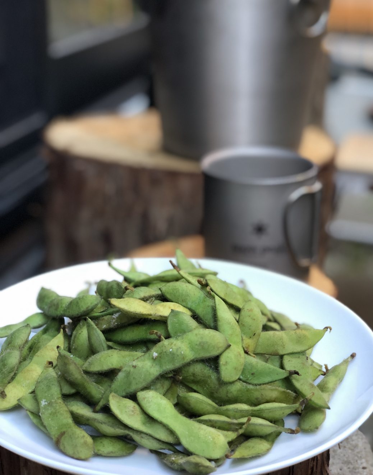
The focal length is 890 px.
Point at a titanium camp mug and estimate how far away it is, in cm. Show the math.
Pixel: (262, 208)
Edge pixels: (221, 150), (306, 276)
Size in the image = √((306 − 221)² + (276 − 150)²) = 152 px
True size ≈ 10.2 cm
Depth = focal length × true size ÷ size in the image = 890 × 10.2 ÷ 152 = 59.7 cm
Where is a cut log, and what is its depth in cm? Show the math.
Pixel: (129, 185)
Edge pixels: (49, 197), (331, 159)
Size in the image = √((331 − 49)² + (197 − 159)²) = 285 px
True size ≈ 26.6 cm
Depth = focal length × true size ÷ size in the image = 890 × 26.6 ÷ 285 = 83.1 cm
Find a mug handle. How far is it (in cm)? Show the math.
Pixel: (314, 218)
Edge pixels: (300, 267), (307, 185)
Size in the image = √((307 − 300)² + (267 − 185)²) = 82 px
True size ≈ 5.5 cm
Depth = focal length × true size ÷ size in the image = 890 × 5.5 ÷ 82 = 59.7 cm
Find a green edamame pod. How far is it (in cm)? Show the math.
Pixel: (166, 360)
Edge pixels: (96, 407), (220, 333)
Size in the image = √((220 − 96)² + (407 − 333)²) = 144 px
True size ≈ 7.1 cm
Depth = focal length × true size ÷ size in the image = 890 × 7.1 ÷ 144 = 43.9 cm
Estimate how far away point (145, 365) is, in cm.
43.3
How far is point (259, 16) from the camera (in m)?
0.665
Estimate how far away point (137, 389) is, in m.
0.430
